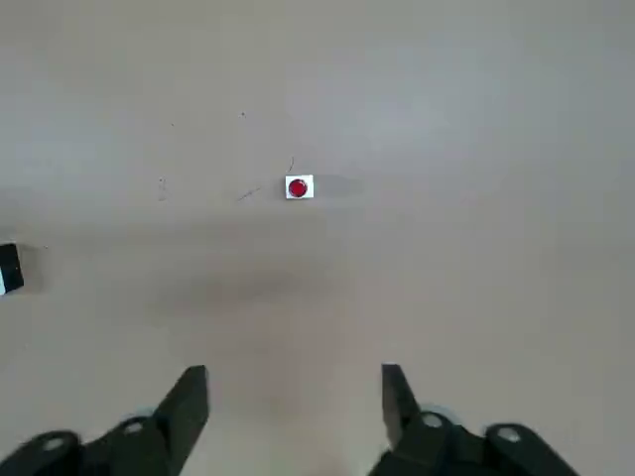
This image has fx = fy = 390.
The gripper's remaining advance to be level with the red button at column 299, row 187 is 35 cm.
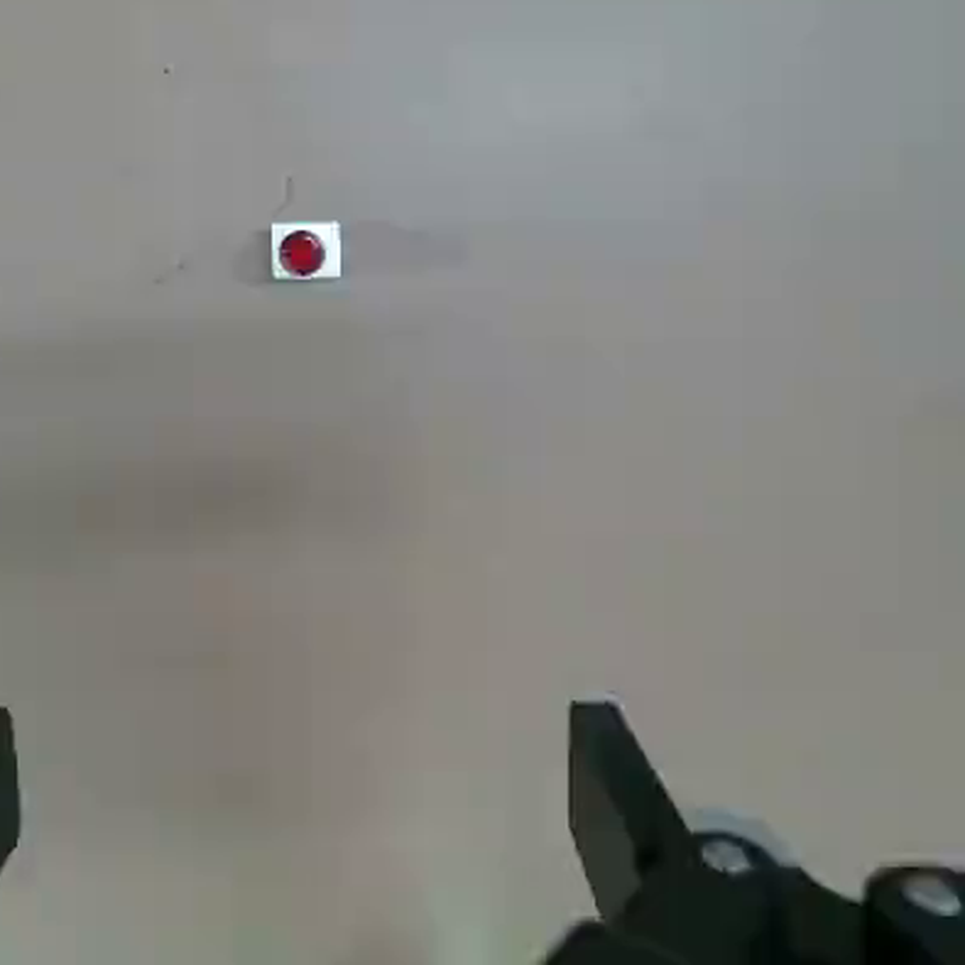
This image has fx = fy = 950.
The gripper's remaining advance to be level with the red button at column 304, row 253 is 35 cm.
